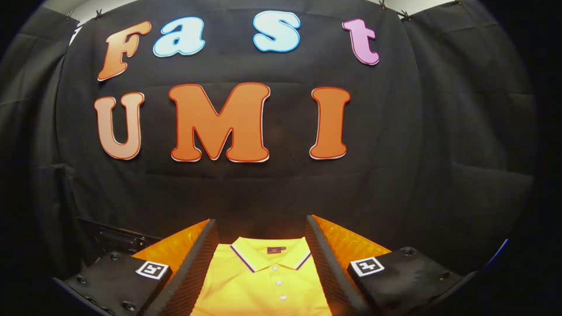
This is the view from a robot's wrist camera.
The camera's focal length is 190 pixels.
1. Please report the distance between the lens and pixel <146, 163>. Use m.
0.622 m
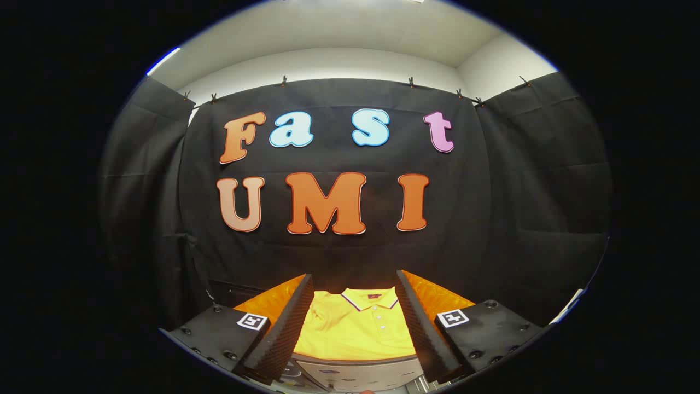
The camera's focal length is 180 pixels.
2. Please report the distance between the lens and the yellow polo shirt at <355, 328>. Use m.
0.306 m
